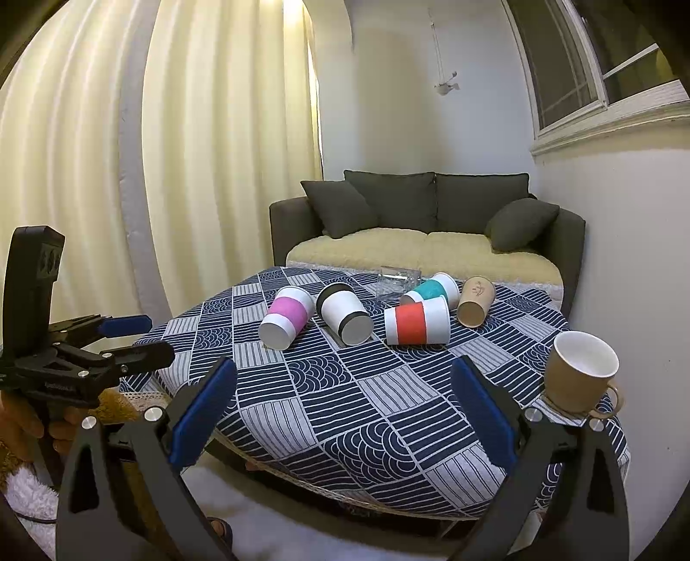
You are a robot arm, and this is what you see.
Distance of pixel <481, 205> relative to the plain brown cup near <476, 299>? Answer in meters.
Approximately 1.017 meters
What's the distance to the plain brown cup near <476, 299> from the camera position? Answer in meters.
Approximately 0.392 meters
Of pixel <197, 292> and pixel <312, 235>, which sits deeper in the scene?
Pixel <312, 235>
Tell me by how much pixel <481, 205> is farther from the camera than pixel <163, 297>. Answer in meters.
Approximately 0.356 meters
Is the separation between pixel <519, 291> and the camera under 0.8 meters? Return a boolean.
True
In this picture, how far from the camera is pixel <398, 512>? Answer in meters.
Approximately 0.219 meters
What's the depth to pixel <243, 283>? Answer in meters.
Approximately 0.683 meters
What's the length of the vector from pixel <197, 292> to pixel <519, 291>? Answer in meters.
Approximately 1.182 meters
